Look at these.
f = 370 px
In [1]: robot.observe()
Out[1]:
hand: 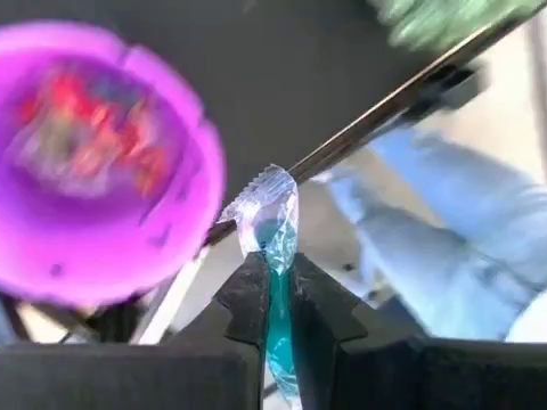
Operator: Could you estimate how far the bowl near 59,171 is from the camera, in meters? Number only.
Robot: 0.308
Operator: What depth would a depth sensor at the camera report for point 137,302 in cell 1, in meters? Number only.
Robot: 0.388
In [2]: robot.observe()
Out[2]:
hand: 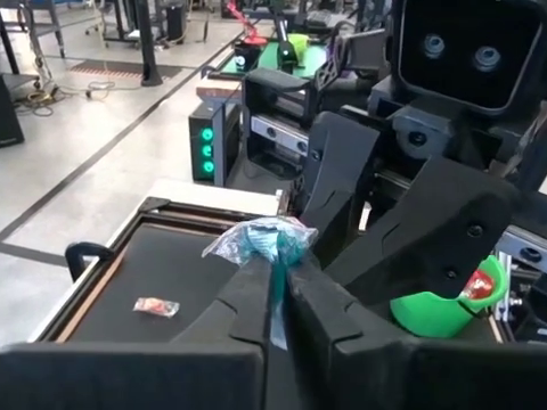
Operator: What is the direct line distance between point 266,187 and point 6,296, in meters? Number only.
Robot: 1.475
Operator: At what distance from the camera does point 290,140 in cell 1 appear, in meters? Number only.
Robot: 0.402
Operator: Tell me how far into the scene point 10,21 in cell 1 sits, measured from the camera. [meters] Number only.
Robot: 0.270
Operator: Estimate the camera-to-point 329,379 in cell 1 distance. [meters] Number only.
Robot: 0.065
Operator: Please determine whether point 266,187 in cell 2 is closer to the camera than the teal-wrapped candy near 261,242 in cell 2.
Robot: No.
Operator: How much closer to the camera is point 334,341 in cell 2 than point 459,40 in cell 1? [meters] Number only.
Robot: 0.230
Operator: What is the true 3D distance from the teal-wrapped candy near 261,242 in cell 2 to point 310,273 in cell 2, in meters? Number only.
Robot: 0.019
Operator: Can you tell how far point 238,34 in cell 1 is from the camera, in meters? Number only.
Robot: 0.335
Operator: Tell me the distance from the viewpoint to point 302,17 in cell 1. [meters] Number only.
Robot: 0.348
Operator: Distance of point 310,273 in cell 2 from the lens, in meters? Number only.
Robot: 0.090
